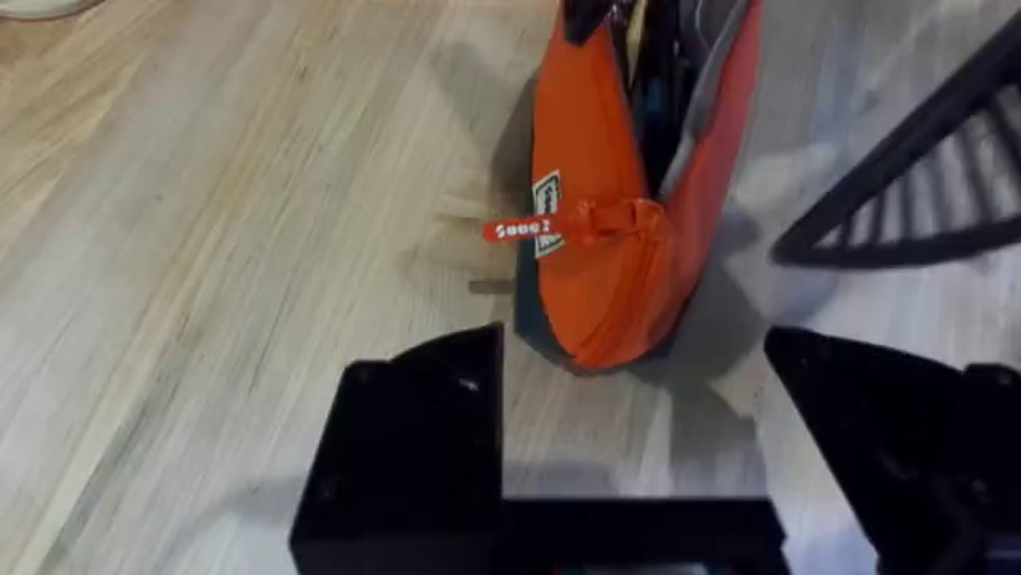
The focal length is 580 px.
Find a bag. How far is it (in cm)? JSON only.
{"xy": [614, 96], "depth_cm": 22.4}
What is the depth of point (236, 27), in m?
0.330
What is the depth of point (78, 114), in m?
0.304
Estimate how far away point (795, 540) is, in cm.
26.6
